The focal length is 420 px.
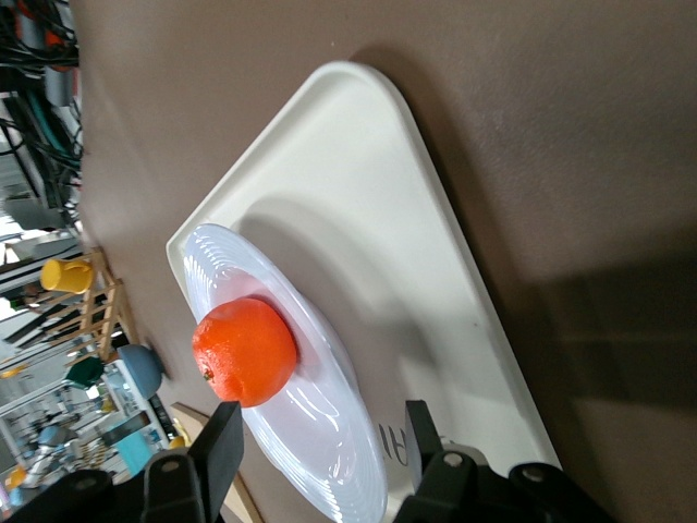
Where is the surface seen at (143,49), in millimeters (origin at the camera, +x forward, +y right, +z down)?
(324, -162, -166)

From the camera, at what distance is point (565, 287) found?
0.447ft

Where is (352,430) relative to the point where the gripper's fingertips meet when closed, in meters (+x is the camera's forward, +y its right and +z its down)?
(0.081, 0.011, 0.038)

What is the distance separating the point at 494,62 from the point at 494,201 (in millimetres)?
43

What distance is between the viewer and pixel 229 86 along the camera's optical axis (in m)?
0.247

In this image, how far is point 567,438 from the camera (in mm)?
160

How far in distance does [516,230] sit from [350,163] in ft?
0.255

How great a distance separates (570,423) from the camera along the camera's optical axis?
0.512 ft

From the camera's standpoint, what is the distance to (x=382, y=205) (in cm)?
18.0

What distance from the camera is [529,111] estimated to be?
123 mm

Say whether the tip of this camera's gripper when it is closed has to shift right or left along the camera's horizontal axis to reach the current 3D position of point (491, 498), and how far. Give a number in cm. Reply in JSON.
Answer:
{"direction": "right", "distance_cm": 4.6}

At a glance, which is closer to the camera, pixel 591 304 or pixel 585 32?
pixel 585 32

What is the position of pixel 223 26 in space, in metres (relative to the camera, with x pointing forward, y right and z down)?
(0.228, -0.069, -0.129)

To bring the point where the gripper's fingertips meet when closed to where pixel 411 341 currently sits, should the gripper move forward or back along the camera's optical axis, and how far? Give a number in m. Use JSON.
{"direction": "forward", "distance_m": 0.039}

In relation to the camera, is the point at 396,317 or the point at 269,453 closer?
the point at 396,317

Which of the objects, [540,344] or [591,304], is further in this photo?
[540,344]

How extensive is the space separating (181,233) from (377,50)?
0.948 ft

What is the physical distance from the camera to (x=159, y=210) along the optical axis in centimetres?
46.3

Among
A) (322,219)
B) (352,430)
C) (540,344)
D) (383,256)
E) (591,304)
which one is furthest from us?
(352,430)

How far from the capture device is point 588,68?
0.354 ft

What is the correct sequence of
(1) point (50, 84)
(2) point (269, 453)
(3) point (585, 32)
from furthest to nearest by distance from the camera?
(1) point (50, 84) → (2) point (269, 453) → (3) point (585, 32)

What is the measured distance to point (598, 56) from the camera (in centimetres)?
10.5

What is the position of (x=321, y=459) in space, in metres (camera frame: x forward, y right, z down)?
(0.289, -0.020, 0.135)

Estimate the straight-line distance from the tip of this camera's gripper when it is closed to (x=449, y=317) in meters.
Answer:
0.065

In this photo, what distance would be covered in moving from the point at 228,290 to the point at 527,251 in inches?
8.67

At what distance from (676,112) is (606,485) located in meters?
0.132

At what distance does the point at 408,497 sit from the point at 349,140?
136 mm
